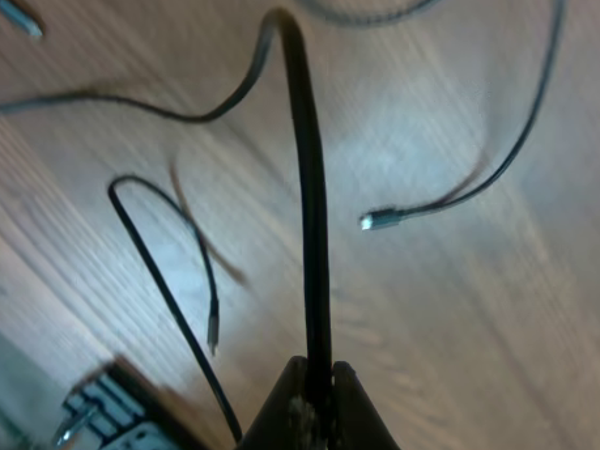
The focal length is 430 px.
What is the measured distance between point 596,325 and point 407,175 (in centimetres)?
22.7

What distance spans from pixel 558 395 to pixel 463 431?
97mm

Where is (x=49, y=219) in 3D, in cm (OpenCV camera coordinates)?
(-19.8, -0.5, 34.6)

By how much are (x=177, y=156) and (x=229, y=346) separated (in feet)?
0.56

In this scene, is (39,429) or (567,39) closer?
(567,39)

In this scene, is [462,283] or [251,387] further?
[251,387]

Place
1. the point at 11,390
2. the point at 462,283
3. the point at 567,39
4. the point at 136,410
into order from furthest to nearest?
the point at 11,390 → the point at 136,410 → the point at 462,283 → the point at 567,39

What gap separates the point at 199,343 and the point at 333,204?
17.3 centimetres

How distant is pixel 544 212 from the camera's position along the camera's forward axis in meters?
0.33

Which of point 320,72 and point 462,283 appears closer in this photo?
point 320,72

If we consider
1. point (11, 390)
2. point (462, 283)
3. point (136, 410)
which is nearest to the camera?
point (462, 283)

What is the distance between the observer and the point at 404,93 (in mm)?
304

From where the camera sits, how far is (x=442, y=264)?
0.35m

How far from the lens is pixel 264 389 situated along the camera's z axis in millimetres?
394

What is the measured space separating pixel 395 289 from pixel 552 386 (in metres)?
0.19

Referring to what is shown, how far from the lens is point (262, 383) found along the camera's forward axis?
391mm

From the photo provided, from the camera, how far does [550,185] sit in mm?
321

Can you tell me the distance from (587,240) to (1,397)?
173.6 cm

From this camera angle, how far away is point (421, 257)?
34.5 centimetres

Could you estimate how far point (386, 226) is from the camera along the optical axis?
1.106 ft

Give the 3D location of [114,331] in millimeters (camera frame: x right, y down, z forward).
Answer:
(-161, 93, 378)

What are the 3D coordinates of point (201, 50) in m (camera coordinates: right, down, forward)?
(-0.068, -0.121, 0.300)

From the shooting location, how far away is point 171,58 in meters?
0.30
